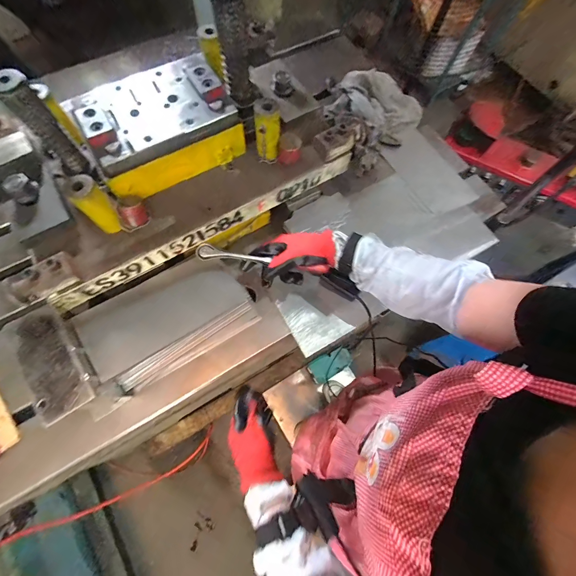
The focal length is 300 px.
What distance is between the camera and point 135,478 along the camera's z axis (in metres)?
1.355

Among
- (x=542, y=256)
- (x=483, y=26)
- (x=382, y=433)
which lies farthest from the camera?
(x=483, y=26)

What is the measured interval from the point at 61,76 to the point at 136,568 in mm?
1935

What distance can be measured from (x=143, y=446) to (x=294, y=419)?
0.645 m

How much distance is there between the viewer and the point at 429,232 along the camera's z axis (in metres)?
0.684

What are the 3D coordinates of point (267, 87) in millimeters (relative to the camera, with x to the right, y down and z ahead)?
(-40, -393, 588)

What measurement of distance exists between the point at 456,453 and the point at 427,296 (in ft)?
0.759

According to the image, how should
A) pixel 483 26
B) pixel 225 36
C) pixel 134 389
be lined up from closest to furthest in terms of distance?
pixel 225 36
pixel 134 389
pixel 483 26

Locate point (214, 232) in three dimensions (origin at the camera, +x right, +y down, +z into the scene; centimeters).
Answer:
(-13.3, -9.9, 54.0)

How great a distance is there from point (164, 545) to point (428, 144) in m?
1.777

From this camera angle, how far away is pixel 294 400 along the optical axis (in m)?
1.300

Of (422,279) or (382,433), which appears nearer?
(382,433)

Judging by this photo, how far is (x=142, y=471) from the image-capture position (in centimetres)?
136.1

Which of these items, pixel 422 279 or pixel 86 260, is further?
pixel 86 260

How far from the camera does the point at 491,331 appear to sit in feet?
1.132

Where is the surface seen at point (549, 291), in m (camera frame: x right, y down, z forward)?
(0.250, 0.004, 0.287)

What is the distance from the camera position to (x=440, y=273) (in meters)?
0.405

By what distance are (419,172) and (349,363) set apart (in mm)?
852

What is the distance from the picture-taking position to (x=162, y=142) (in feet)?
1.510

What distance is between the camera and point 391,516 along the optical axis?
22.2 cm

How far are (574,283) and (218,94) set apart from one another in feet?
5.025

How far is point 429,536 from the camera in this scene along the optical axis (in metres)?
0.193

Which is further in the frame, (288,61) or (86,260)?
(288,61)
